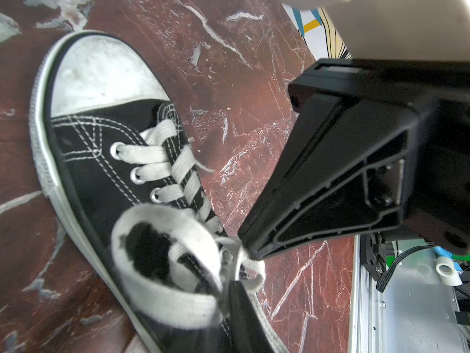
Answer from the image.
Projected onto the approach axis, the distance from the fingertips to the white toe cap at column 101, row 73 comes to 6.6 cm.
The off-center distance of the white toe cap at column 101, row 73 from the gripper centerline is 6.8 cm left.
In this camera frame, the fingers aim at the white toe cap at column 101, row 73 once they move up.
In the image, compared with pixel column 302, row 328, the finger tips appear higher.
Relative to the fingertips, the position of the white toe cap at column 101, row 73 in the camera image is higher.
